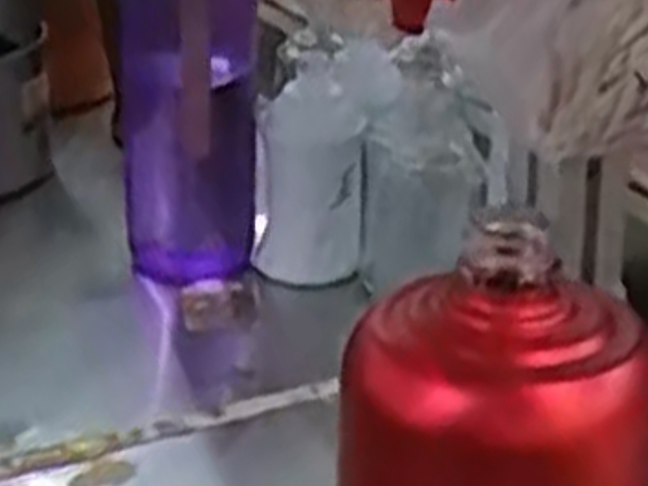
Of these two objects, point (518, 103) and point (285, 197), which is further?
point (285, 197)

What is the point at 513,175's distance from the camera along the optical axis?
65.2cm

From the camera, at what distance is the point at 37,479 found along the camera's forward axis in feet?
1.899

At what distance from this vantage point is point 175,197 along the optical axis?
719 mm

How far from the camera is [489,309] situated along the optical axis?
35.3 centimetres

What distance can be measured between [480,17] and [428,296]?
214mm

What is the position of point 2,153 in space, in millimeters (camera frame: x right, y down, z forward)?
(-191, -54, 826)

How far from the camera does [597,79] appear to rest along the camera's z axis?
0.539 m

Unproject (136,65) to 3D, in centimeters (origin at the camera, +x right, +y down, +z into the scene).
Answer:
(-9.8, -9.3, 73.4)

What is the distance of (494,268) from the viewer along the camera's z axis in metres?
0.356

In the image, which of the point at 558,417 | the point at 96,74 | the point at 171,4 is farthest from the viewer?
the point at 96,74

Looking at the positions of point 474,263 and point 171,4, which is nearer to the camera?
point 474,263

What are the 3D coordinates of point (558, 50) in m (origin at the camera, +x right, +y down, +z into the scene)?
(0.090, -0.074, 0.548)

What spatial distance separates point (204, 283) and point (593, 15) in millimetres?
277

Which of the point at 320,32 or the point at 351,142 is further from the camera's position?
the point at 320,32

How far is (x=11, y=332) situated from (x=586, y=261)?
1.011 feet

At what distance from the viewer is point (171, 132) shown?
0.714 m

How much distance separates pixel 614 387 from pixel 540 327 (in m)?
0.023

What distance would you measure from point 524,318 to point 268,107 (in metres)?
0.397

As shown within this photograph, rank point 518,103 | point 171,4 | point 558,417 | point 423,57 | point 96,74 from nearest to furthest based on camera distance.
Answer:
point 558,417
point 518,103
point 171,4
point 423,57
point 96,74

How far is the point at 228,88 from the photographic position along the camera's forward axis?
2.329 ft

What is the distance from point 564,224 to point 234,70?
0.200 meters

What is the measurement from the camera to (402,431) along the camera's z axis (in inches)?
13.69
